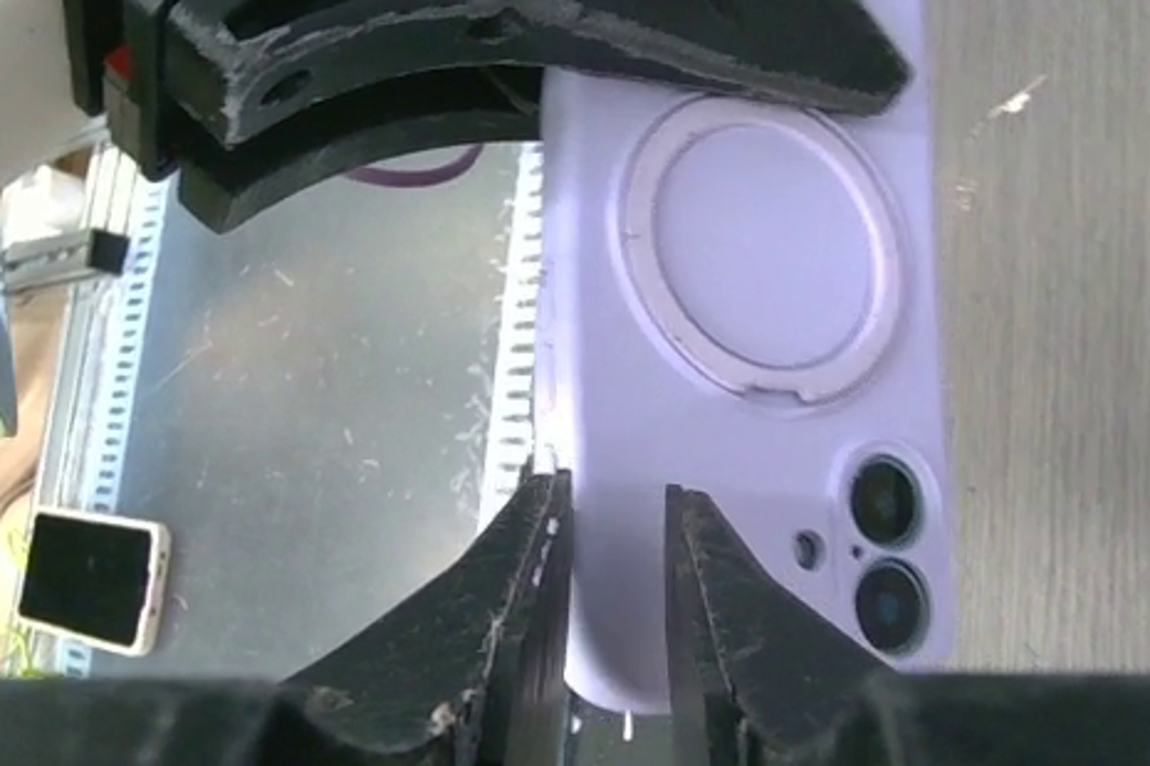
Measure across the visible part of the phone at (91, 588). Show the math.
Physical size ~ 7.8 cm
Endpoints: (83, 640), (104, 516)
Apparent size = sqrt((104 - 83)**2 + (640 - 516)**2) = 126 px
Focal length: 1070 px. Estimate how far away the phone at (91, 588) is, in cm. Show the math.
Depth = focal length * physical size / apparent size = 1070 * 7.8 / 126 = 66.2 cm
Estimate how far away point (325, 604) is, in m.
0.55
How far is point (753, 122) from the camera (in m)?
0.18
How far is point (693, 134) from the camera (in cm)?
17.8
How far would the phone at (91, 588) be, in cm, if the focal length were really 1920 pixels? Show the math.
Depth = focal length * physical size / apparent size = 1920 * 7.8 / 126 = 118.9 cm
